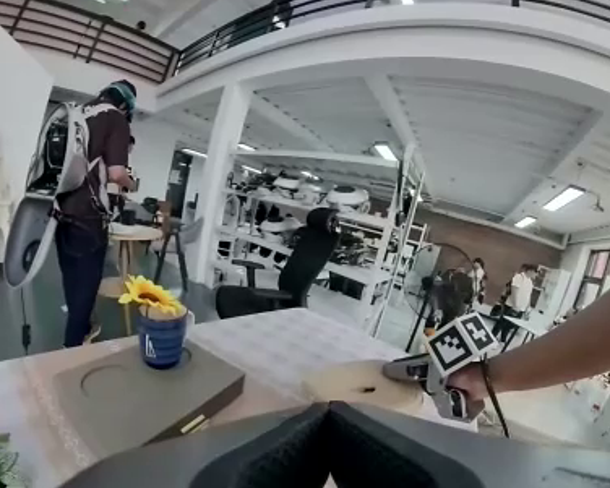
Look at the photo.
Looking at this photo, what's the depth of pixel <296, 125>? A rough figure will do. 4.1 metres
Looking at this photo, what's the depth of pixel <172, 250>? A rough figure will do. 2.5 metres
Looking at this photo, what's the depth of pixel <286, 193>? A rough figure will do. 2.3 metres
Looking at this photo, what's the depth of pixel <218, 128>? A rough figure will do. 2.7 metres
Looking at this photo, what's the depth of pixel <495, 218>? A rough figure will do. 4.2 metres
